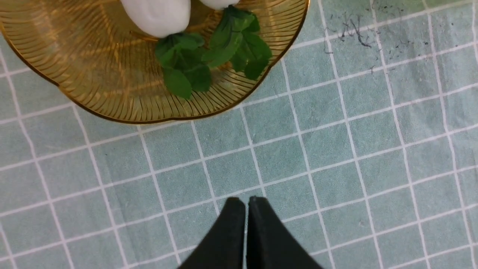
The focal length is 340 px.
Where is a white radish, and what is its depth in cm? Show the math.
Pixel: (160, 16)
Edge pixels: (131, 19), (189, 19)
Apparent size = 189 - 131 = 58 px
Physical size: about 4.5 cm
Distance = focal length * physical size / apparent size = 340 * 4.5 / 58 = 26.4 cm
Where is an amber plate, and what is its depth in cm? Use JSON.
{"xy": [77, 39], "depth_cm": 29.4}
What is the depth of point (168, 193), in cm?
31.3
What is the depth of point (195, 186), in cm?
31.4
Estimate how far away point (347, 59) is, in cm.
31.8
